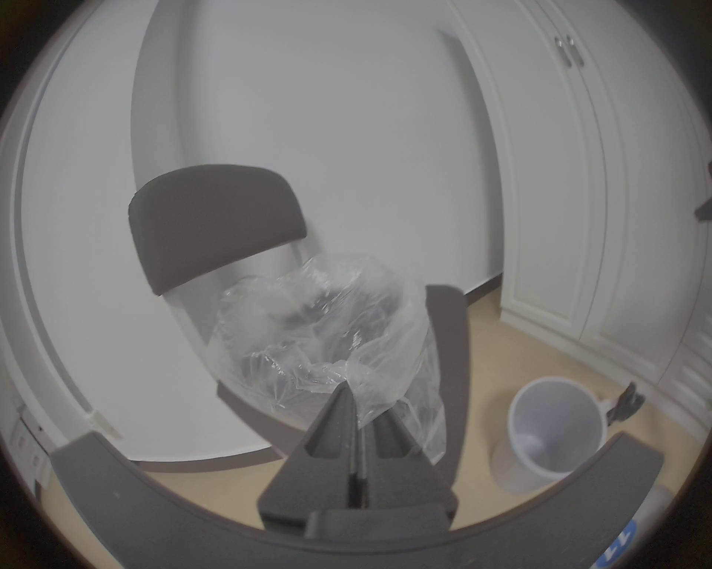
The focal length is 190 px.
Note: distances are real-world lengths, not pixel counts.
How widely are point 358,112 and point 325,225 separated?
1.418 feet

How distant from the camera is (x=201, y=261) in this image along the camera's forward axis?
0.869 ft

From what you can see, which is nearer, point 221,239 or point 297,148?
point 221,239

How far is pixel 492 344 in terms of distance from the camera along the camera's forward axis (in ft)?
2.34

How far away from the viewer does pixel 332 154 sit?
1.817ft

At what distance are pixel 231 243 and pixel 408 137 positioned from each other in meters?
0.73

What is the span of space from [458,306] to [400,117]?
733 millimetres

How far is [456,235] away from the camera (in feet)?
2.73

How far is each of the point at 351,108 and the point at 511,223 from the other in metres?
0.74

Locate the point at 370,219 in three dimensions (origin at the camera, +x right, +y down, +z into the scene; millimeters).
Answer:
(53, -234, 667)

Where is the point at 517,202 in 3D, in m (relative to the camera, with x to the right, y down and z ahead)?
(0.614, -0.315, 0.556)

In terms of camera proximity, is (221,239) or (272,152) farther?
(272,152)

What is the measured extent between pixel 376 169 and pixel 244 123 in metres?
0.47

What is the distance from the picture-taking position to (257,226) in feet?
1.22

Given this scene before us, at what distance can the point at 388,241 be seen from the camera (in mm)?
716

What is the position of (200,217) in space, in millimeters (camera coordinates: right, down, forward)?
(-265, -116, 262)

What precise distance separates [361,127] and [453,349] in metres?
0.72

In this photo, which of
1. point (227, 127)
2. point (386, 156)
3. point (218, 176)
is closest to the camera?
point (218, 176)

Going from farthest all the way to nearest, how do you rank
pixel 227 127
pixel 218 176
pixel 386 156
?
pixel 386 156, pixel 227 127, pixel 218 176

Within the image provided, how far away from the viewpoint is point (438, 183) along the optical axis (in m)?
0.72

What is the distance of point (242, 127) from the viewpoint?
0.43m

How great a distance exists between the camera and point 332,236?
63.7 cm
